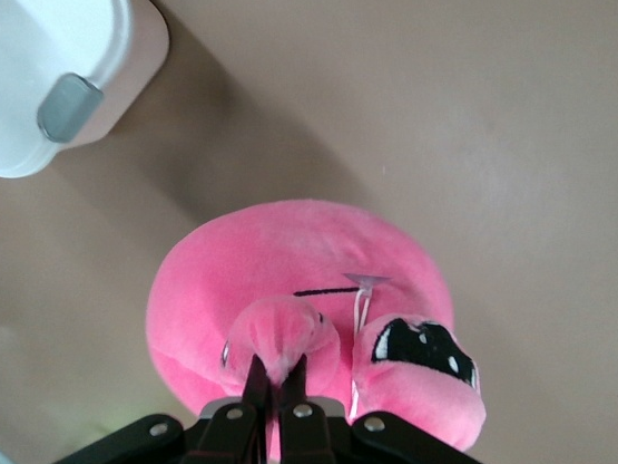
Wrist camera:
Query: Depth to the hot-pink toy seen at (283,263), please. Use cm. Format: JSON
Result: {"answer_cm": 19}
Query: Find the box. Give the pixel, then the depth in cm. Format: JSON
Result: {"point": [39, 40], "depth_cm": 37}
